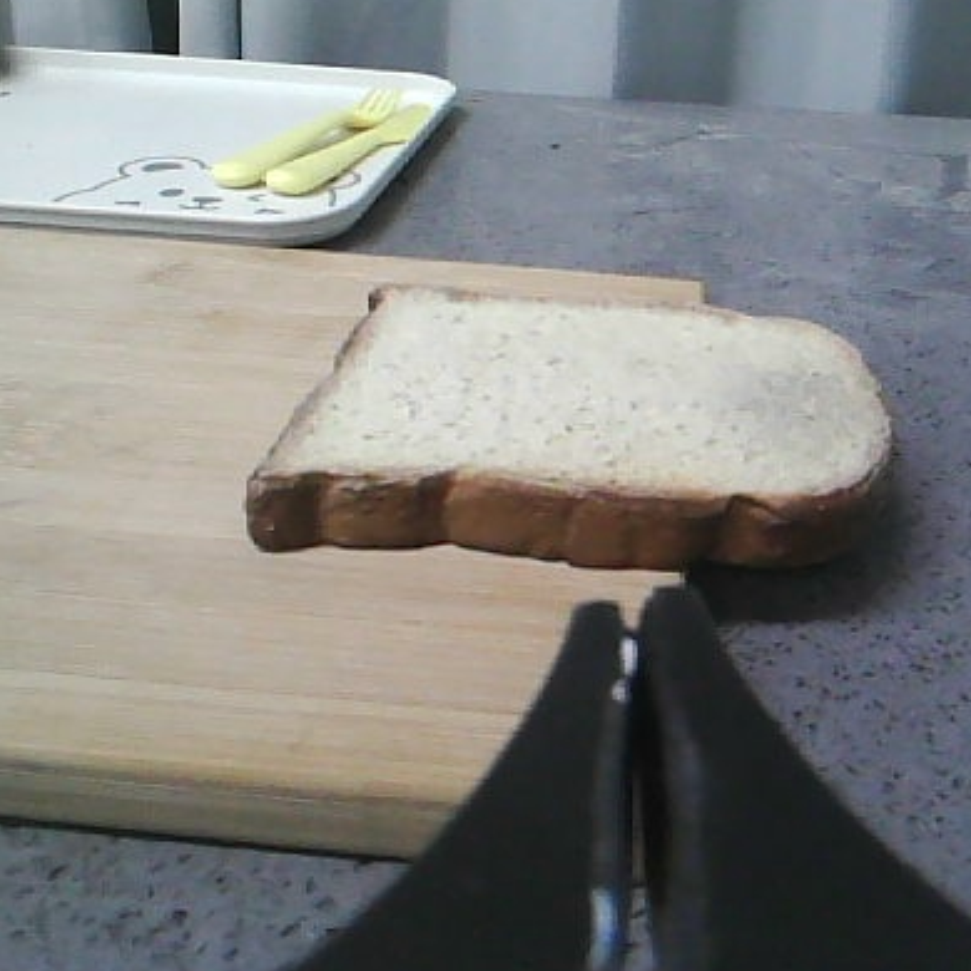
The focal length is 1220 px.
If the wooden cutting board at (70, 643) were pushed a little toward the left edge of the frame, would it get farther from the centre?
yes
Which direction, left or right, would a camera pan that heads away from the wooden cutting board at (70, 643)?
right
